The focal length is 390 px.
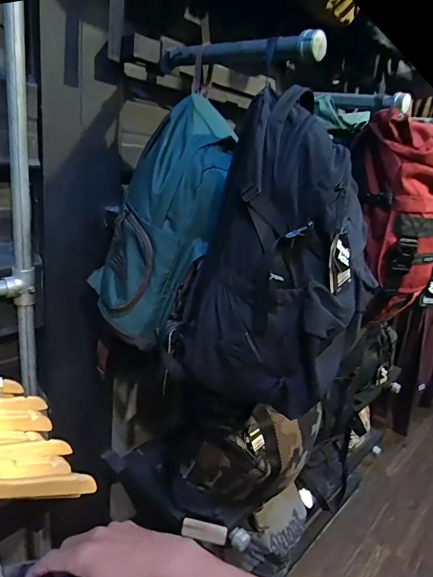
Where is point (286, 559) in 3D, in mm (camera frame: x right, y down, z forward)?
(190, 732, 1057)

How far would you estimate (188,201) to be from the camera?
0.65 m

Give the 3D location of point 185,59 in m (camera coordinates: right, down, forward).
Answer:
(-0.060, -0.441, 0.753)

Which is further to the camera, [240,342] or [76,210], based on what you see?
[76,210]

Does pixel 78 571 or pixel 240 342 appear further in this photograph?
pixel 240 342

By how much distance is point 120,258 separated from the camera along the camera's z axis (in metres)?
0.70

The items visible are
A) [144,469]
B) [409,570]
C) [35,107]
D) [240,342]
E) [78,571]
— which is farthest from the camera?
[409,570]

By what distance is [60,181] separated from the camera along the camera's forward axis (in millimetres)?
780

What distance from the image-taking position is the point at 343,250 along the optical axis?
0.53 metres

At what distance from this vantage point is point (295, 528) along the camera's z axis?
103.9 centimetres

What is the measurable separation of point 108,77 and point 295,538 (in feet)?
3.90

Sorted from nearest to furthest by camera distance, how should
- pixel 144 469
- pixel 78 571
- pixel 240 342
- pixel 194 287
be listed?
pixel 78 571, pixel 240 342, pixel 194 287, pixel 144 469

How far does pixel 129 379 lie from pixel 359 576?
132.7 centimetres

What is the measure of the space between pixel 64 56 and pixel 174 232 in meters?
0.40

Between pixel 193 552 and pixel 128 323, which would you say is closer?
pixel 193 552

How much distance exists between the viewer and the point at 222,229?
1.818 ft

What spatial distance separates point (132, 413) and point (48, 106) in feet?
2.68

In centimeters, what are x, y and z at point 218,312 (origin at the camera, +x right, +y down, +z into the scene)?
(0.3, 3.5, 56.7)

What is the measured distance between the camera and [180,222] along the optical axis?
2.149 feet

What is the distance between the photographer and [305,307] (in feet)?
1.71

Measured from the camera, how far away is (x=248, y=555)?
97.9cm

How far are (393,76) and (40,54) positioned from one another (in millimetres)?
1322

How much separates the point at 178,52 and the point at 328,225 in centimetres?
50.1
